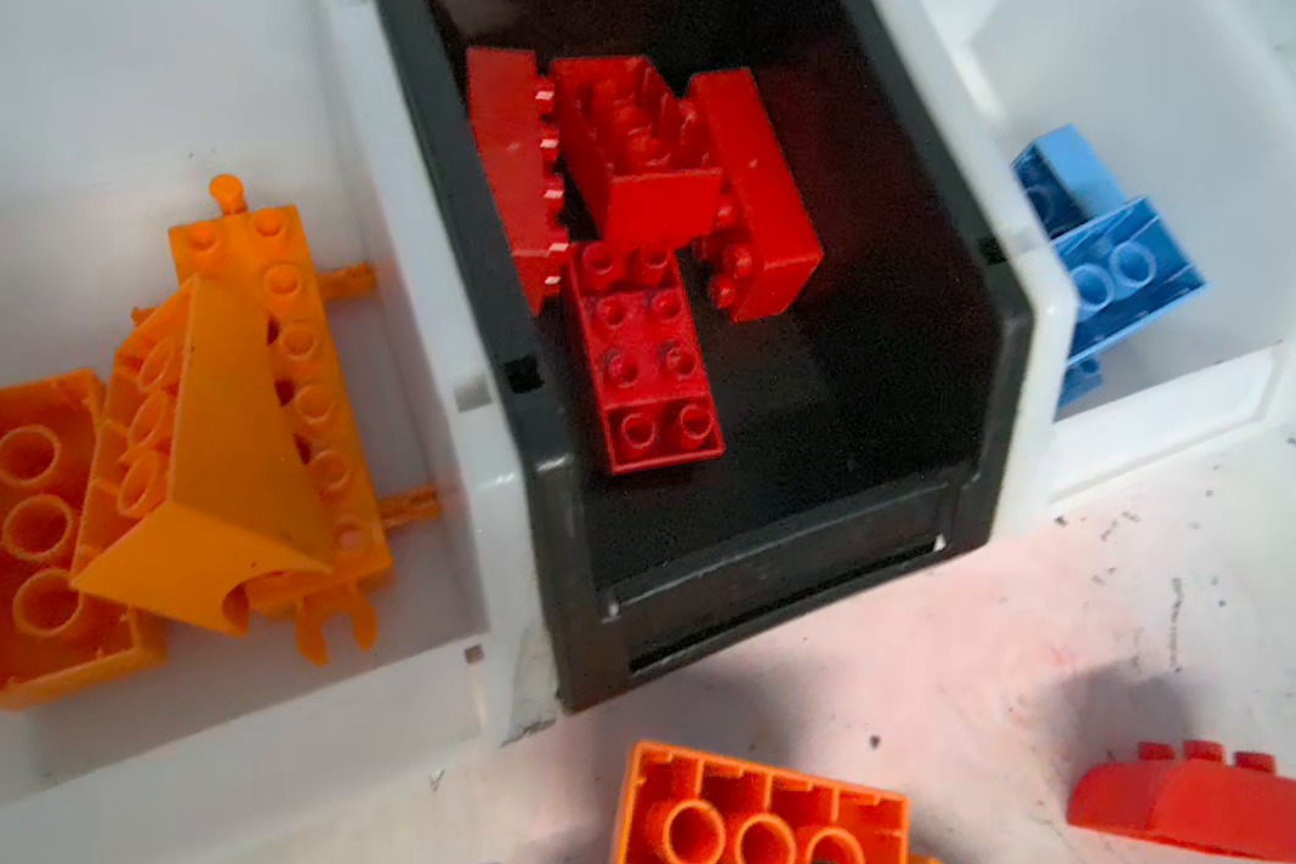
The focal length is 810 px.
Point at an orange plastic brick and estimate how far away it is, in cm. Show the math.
Location: (54, 640)
Opposite edges: (3, 389), (71, 692)
Span in the image = sqrt((71 - 3)^2 + (692 - 389)^2) = 311 px
Actual span ≈ 6.6 cm
Distance from the camera = focal length * actual span / span in the image = 810 * 6.6 / 311 = 17.2 cm
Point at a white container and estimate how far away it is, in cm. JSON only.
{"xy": [1057, 7], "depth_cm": 28.2}
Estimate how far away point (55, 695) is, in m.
0.18
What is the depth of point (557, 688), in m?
0.18
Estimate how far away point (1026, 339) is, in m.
0.19
